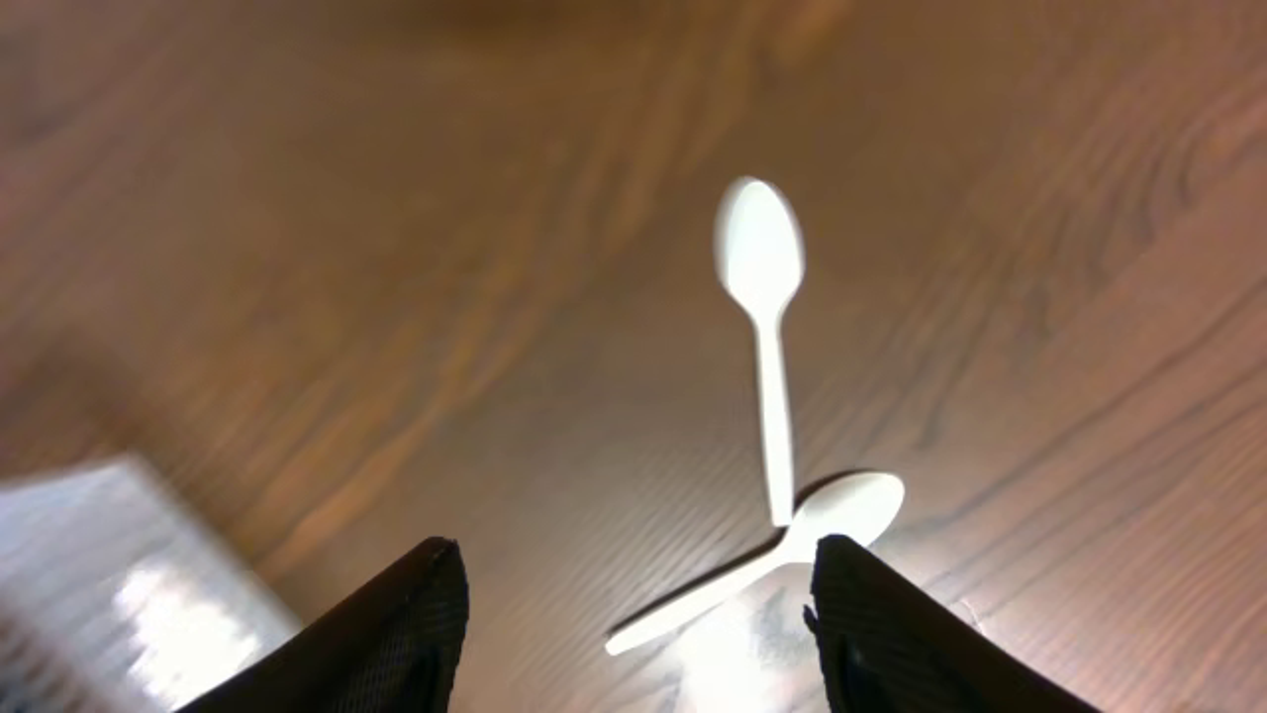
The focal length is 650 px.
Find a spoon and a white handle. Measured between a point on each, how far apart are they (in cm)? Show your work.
Spoon: at (852, 506), depth ≈ 31.6 cm
White handle: at (693, 603), depth ≈ 33.1 cm
Difference in the image plane ≈ 9.3 cm
Depth difference = 33.1 - 31.6 = 1.5 cm
Distance = √(difference in the image plane² + depth difference²) = √(9.3² + 1.5²) = 9.4 cm
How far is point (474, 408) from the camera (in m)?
0.326
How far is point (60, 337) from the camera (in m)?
0.335
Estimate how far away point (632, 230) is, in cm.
31.2
